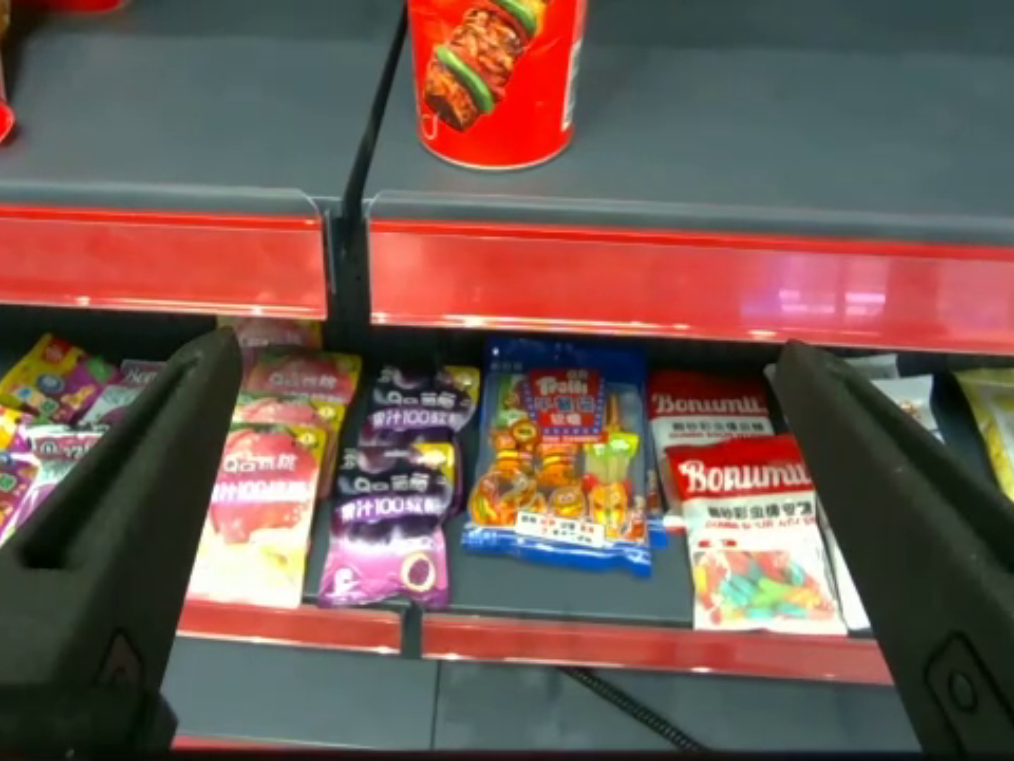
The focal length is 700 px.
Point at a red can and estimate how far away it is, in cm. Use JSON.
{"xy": [493, 45], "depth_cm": 23.6}
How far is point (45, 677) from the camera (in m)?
0.07
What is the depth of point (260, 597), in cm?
58.1
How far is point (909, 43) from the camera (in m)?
0.34
